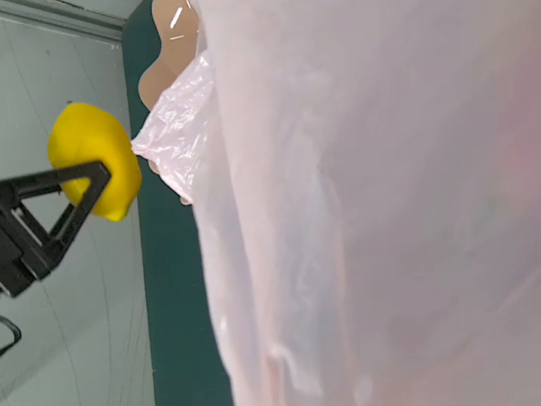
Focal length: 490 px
Please tell me the depth of the spot at pixel column 78, row 147 as seen from the camera. (Unit: cm) Round it.
38
Find the distance between the spot at pixel column 21, row 197 and the camera. (Unit: cm) Round it.
35
How far is it from the spot at pixel column 26, row 67 over to the spot at pixel column 20, row 205, in cm? Round it.
52
From where this photo was taken, how far away is the spot at pixel column 185, row 385, in cm? Round it.
68
